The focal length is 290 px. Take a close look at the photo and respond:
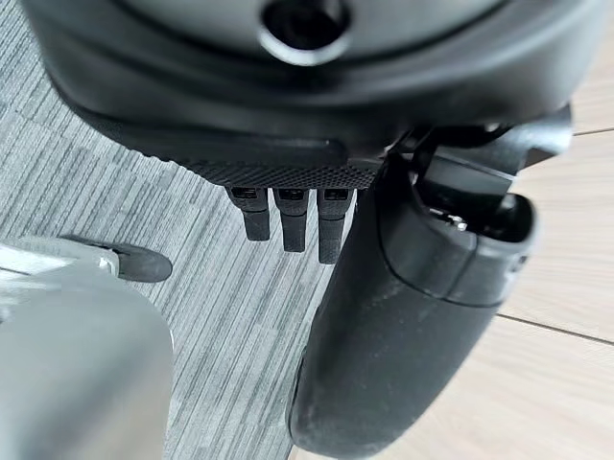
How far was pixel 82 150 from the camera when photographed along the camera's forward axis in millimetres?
538

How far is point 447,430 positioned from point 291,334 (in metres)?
0.441

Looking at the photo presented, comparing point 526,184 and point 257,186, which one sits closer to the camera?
point 257,186

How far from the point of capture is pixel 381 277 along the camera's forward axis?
5.9cm

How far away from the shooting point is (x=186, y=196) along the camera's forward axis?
64.4 centimetres

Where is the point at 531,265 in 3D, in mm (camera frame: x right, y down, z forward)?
(419, 51, 581)

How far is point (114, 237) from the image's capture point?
57.9 centimetres

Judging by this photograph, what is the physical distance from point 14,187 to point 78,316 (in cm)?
49.0

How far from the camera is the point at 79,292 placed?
0.700ft

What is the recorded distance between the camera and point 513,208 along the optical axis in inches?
2.39

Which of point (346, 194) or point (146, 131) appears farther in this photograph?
point (346, 194)

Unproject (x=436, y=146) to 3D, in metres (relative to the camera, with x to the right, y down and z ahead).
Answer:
(0.021, -0.017, 0.054)

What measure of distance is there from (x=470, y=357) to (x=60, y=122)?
894 mm

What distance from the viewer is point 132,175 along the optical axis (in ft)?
1.921

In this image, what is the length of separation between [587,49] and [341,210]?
0.111m

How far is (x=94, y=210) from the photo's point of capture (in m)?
0.557

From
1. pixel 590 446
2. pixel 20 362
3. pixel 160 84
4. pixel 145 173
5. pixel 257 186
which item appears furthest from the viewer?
pixel 145 173

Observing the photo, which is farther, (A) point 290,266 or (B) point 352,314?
(A) point 290,266

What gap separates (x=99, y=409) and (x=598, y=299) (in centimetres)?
67.8

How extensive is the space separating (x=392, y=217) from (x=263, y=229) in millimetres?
134

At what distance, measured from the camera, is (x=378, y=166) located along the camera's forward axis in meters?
0.083

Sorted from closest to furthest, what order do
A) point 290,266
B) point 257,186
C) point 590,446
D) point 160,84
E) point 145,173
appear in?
point 160,84
point 257,186
point 590,446
point 145,173
point 290,266

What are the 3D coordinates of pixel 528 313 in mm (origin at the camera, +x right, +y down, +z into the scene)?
(393, 140, 556)
